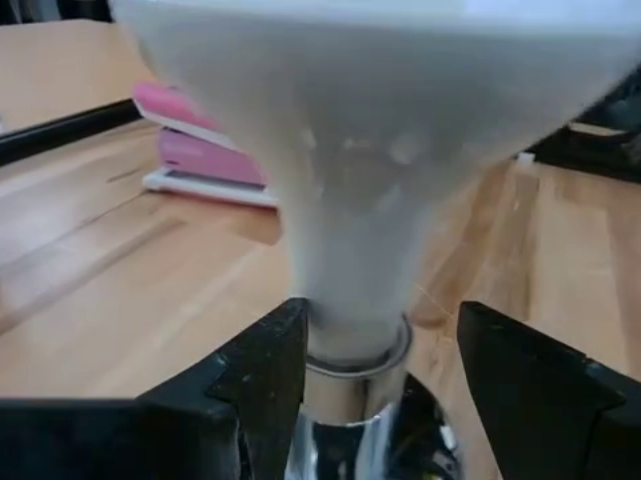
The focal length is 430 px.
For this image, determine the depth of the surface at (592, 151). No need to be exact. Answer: Roughly 17 in
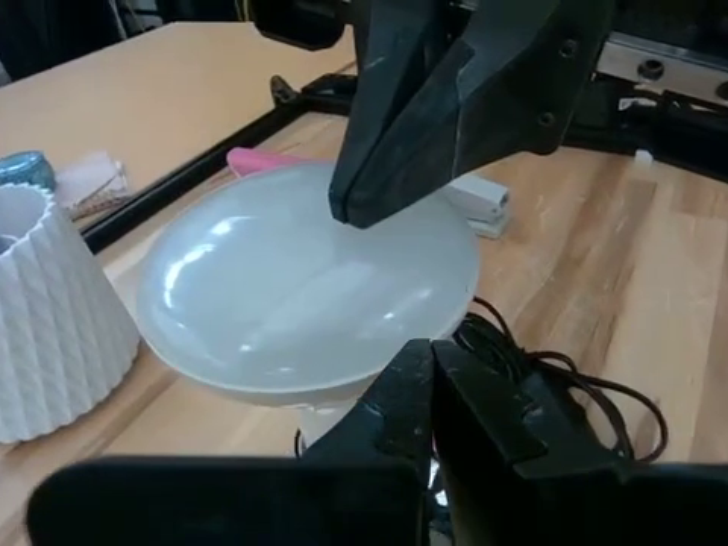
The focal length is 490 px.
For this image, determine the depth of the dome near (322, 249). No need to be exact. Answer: Roughly 6 in
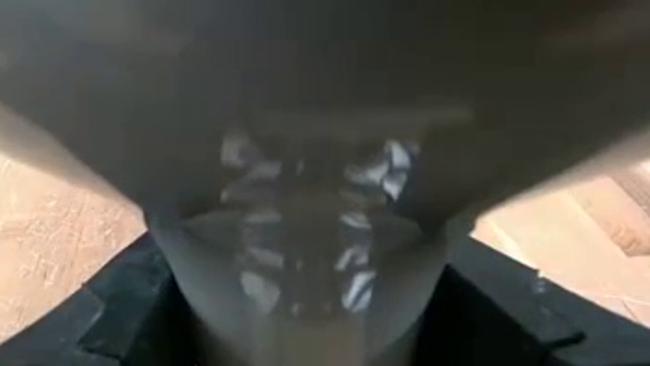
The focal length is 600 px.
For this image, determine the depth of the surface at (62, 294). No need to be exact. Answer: Roughly 9 in
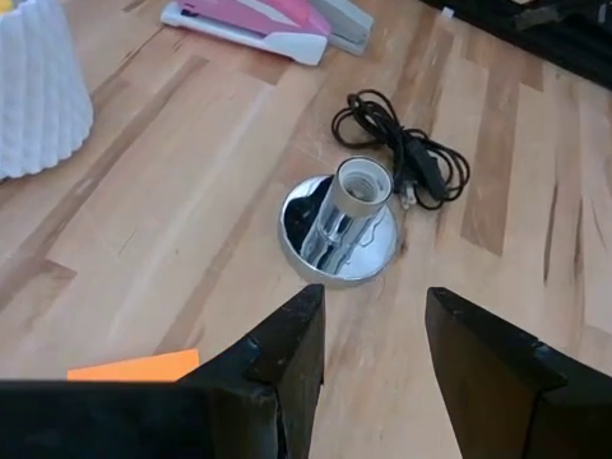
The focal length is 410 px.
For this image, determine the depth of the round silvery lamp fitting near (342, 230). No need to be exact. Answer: Roughly 12 in
